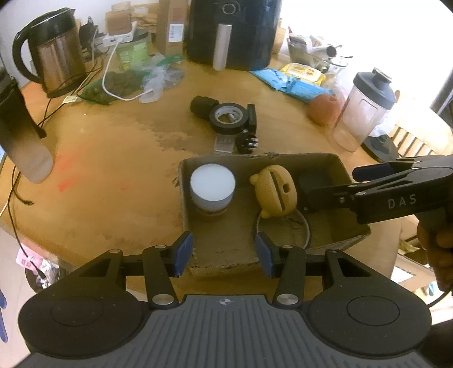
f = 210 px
Could a parallel gripper set to 20 cm close around the black tape roll at (x=235, y=117)? Yes or no?
=> yes
Range to the black tape roll at (x=235, y=117)?
=> 39.6 cm
